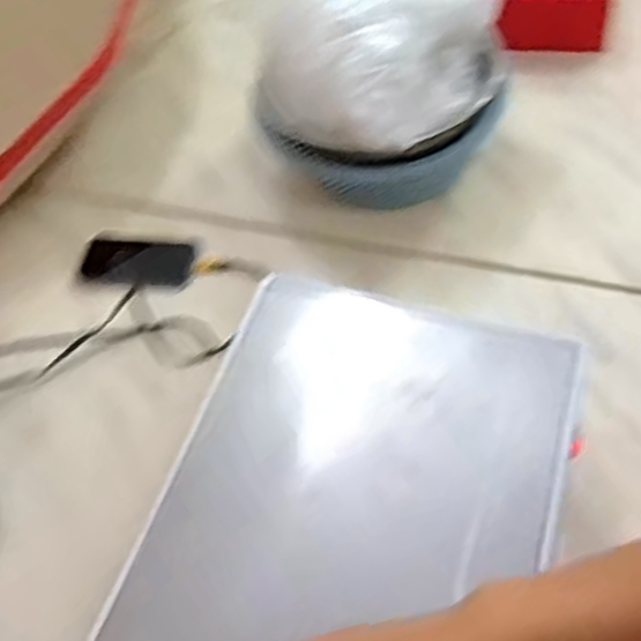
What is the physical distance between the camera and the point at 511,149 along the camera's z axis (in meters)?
0.930

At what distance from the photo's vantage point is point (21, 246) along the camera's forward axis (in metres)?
1.008

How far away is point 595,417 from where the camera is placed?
762 millimetres

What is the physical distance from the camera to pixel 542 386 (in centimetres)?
64.8

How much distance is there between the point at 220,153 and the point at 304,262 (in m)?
0.225

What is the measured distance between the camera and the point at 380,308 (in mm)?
705

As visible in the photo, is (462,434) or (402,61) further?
(402,61)

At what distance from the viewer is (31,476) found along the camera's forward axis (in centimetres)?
83.2

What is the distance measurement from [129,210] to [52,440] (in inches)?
12.78

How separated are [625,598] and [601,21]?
0.885 metres

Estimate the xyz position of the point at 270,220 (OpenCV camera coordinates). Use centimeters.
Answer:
(-6.3, -13.0, 98.7)

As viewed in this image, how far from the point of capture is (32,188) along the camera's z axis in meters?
1.056

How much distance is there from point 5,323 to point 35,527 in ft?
0.810

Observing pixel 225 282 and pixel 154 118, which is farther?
pixel 154 118

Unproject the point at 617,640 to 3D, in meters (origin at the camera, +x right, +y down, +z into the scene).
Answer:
(0.149, 0.160, 0.384)

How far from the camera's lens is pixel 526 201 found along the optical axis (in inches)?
36.61

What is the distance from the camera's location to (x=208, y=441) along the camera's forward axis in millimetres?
662

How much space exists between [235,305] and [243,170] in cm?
23.5

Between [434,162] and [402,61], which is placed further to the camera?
[434,162]

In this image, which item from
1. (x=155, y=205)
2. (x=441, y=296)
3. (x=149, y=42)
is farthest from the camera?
(x=149, y=42)

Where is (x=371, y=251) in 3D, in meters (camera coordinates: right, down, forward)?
(0.065, -0.088, 0.957)

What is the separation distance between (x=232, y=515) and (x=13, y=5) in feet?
4.120

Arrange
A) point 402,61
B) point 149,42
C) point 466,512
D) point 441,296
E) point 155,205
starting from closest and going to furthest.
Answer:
point 466,512, point 402,61, point 441,296, point 155,205, point 149,42
